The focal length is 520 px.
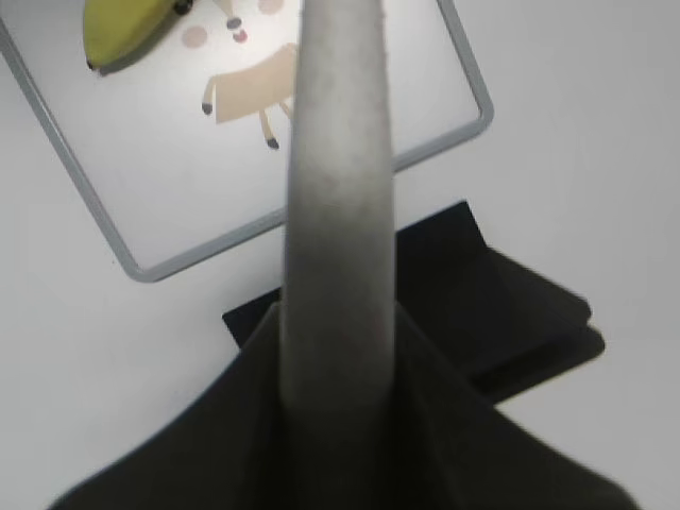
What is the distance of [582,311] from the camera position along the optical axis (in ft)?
0.627

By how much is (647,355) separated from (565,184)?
12.1cm

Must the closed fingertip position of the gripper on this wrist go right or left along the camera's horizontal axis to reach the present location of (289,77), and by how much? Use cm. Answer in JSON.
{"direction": "left", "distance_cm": 2.6}

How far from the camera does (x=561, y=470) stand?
0.061 meters

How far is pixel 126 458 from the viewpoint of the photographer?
6.5 cm

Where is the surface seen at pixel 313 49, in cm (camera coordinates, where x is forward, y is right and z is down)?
(7.1, -0.4, -2.5)

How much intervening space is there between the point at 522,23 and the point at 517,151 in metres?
0.066

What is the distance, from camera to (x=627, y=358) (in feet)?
1.049

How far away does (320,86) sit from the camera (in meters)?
0.070

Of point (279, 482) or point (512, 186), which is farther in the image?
point (512, 186)

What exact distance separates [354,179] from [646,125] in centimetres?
27.9

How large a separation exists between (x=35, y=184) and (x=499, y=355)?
25.1 cm

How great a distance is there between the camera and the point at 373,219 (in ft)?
0.233

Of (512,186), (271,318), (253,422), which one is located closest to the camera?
(253,422)

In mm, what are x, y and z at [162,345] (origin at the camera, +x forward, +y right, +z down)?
(304, -104, 64)

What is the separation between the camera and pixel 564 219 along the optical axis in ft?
0.978

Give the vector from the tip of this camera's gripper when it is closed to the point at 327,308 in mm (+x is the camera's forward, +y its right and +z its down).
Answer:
(-50, -1, -15)

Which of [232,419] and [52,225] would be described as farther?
[52,225]

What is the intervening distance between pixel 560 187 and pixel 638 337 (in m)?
0.107

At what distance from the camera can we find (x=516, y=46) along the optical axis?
27.7cm

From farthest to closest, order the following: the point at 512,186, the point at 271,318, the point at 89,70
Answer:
the point at 512,186
the point at 89,70
the point at 271,318

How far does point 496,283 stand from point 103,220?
0.206 meters

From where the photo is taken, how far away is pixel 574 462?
0.064m

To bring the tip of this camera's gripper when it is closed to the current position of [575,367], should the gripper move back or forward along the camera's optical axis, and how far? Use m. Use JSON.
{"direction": "forward", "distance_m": 0.068}

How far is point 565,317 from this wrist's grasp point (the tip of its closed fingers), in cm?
10.7

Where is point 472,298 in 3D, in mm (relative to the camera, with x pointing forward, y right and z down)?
(240, 60, 29)

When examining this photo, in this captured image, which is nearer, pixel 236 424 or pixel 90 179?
pixel 236 424
